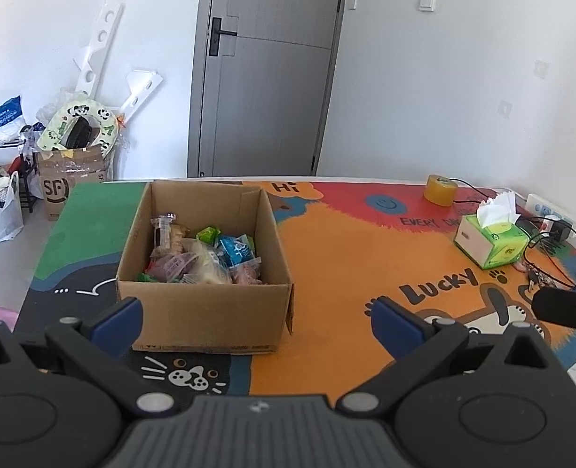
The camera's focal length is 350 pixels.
The range from the camera to the point at <149, 338> is 0.30 metres.
Of the point at <398, 430> and the point at <500, 316>, the one with the larger depth is the point at <500, 316>.
The point at <413, 273> is at a depth of 0.53 metres.
In this image, the depth of the point at <441, 287> is roughly 0.51 metres.
The point at <457, 202> and the point at <500, 316> are 0.43 metres apart.
